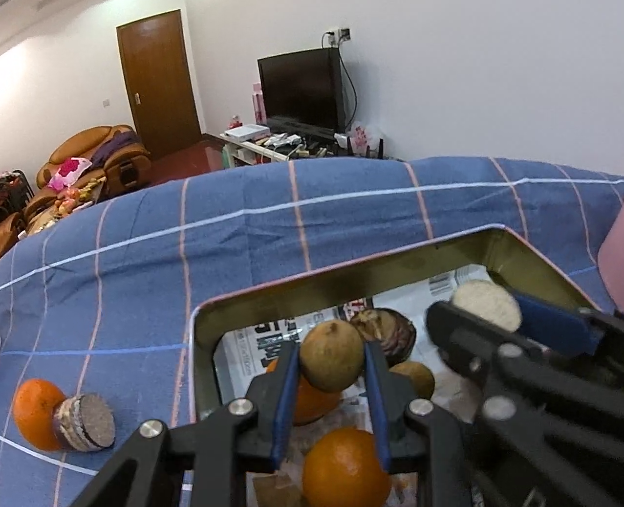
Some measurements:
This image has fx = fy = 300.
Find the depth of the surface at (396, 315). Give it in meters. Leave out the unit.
0.152
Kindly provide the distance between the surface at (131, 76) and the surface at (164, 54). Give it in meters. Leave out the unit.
0.535
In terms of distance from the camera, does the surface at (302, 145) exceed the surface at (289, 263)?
Yep
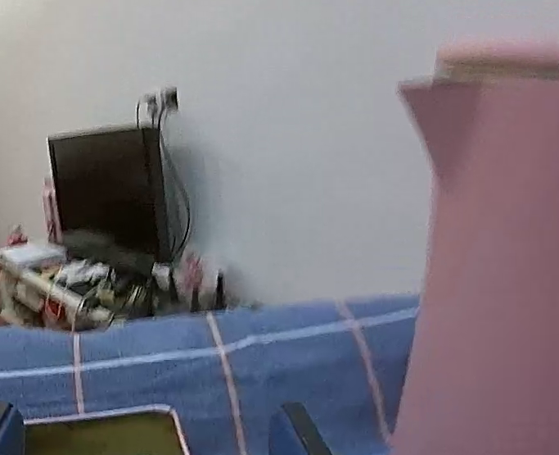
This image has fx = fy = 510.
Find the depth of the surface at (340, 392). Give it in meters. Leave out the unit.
0.297
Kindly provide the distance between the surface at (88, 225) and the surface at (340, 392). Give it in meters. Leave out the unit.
1.755
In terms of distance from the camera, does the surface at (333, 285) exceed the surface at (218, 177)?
Nope
